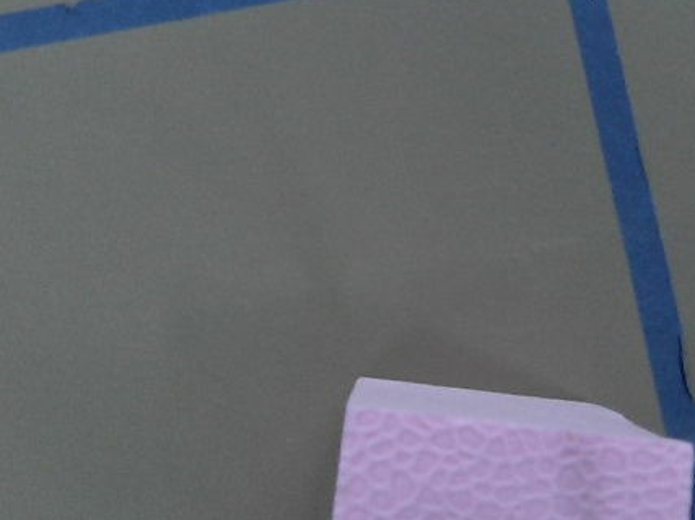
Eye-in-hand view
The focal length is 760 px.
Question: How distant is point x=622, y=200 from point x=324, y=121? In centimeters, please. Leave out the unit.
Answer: 8

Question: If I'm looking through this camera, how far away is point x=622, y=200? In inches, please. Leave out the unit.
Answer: 8

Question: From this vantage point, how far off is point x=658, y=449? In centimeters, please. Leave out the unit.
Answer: 13

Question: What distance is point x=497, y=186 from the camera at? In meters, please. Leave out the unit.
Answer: 0.19

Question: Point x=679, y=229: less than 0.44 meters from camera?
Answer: Yes.

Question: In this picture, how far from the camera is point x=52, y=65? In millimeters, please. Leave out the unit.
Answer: 203

